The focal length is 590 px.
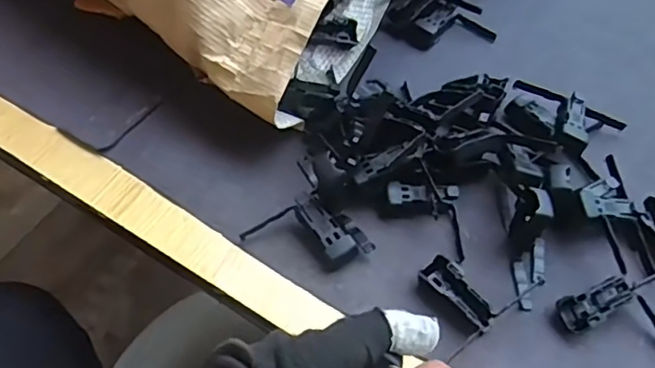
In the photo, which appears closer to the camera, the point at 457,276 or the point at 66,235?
the point at 457,276

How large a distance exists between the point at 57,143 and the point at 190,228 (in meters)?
0.115

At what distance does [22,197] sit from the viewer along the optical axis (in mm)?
873

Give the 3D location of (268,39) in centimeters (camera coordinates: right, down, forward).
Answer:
(-3.5, -8.7, 35.5)

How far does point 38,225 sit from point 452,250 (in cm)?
76.5

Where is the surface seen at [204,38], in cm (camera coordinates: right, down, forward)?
(-7.4, -8.8, 35.7)

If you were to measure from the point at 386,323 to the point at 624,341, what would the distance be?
168mm

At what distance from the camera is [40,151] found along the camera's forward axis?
39.5 cm

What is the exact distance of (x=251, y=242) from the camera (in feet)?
1.177

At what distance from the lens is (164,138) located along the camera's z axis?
1.313 ft

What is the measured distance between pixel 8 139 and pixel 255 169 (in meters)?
0.170

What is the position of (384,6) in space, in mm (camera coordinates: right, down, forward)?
(47, -145, 481)

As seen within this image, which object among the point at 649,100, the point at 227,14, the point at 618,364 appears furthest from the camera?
the point at 649,100

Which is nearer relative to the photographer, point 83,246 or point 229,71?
point 229,71

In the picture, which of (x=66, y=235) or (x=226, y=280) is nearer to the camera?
(x=226, y=280)

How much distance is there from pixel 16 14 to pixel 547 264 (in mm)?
441

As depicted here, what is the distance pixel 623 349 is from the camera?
12.91 inches

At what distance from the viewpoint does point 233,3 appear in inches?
14.02

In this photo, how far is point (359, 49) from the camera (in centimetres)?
45.1

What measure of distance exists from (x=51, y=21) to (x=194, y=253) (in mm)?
246

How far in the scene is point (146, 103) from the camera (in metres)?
0.414

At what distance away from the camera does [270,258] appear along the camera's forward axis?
0.355 meters

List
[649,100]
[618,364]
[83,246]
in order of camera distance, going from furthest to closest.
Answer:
[83,246], [649,100], [618,364]
